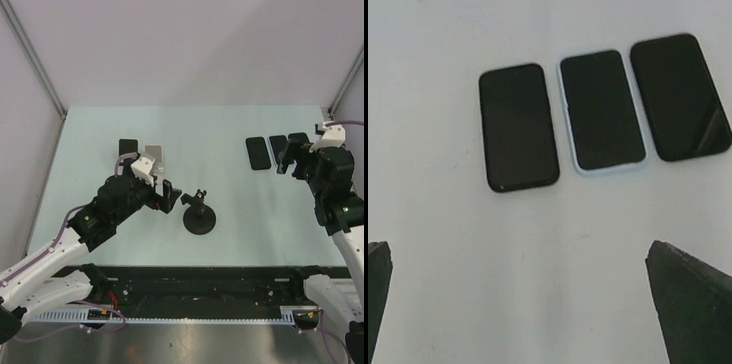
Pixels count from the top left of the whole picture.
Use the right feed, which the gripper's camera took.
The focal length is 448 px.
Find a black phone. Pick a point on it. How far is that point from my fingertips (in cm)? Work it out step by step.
Where the fingertips would meet: pixel (517, 251), depth ≈ 14.9 cm
Black phone: pixel (519, 127), depth ≈ 47.8 cm
Ahead = object depth − fingertip depth = 47.8 − 14.9 = 32.9 cm
Right of the fingertips ≈ -0.1 cm
Down from the fingertips ≈ -9.6 cm
Straight-line distance = √(ahead² + right² + down²) = √(32.9² + (-0.1)² + (-9.6)²) = 34.3 cm
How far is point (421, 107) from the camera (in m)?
0.513
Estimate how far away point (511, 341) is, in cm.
40.6
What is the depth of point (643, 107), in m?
0.476
